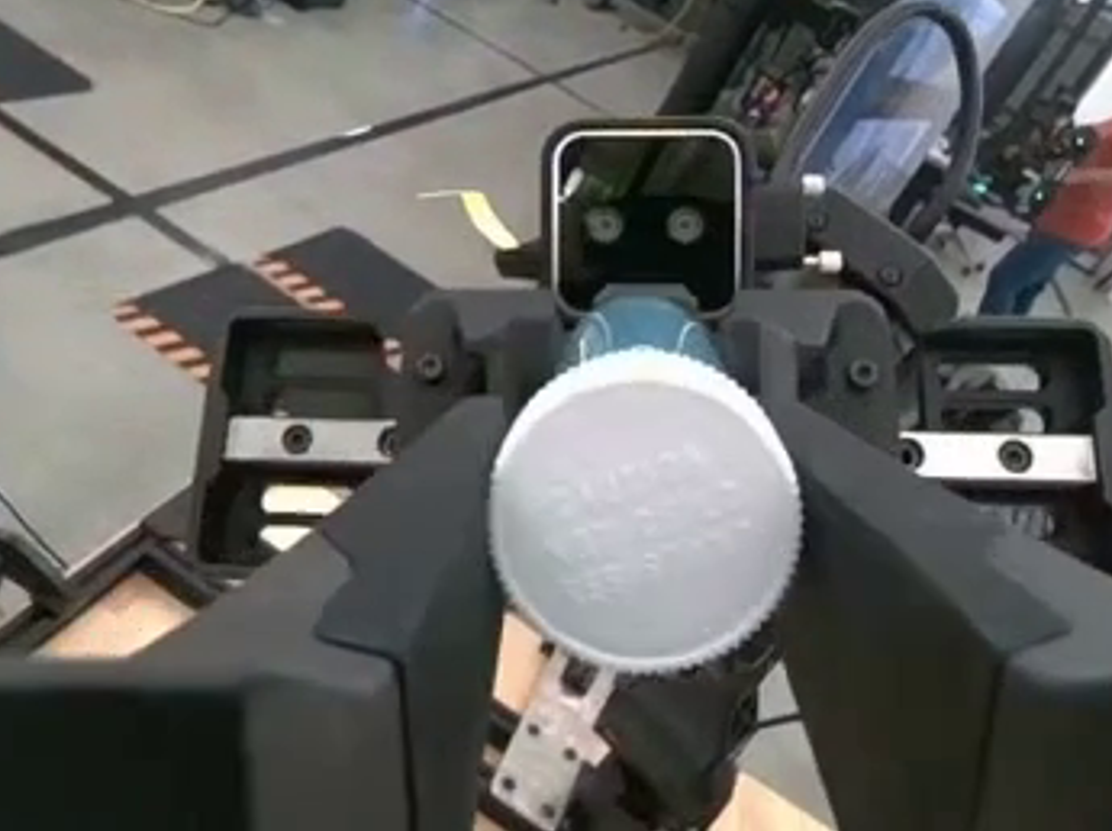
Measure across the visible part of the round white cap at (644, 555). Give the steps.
Physical size ≈ 2.7 cm
Edges: (644, 349), (644, 671)
Size in pixels = 671 - 349 = 322 px
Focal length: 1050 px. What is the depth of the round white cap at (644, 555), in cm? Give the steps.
Depth = focal length · physical size / size in pixels = 1050 · 2.7 / 322 = 8.8 cm
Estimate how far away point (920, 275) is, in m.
0.293
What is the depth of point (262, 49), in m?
4.233
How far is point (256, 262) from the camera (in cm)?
285.4
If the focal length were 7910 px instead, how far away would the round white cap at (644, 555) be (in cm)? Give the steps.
Depth = focal length · physical size / size in pixels = 7910 · 2.7 / 322 = 66.3 cm
